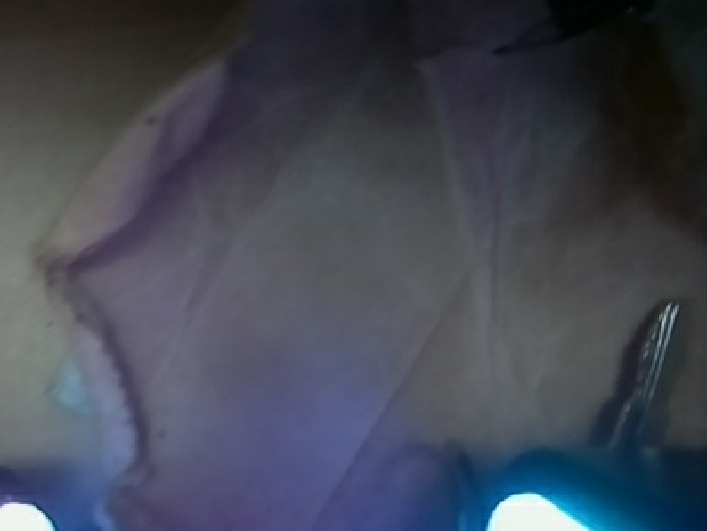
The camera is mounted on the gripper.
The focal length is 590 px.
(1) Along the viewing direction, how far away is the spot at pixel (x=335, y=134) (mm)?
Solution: 78 millimeters
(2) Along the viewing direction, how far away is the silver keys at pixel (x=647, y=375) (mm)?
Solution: 80 millimeters
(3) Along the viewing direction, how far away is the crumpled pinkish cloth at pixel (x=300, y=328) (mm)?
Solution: 76 millimeters
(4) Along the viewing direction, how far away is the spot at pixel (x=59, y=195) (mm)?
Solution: 68 millimeters
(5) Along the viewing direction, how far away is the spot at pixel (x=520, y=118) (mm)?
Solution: 78 millimeters
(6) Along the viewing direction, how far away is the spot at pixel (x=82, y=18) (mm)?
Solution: 71 millimeters
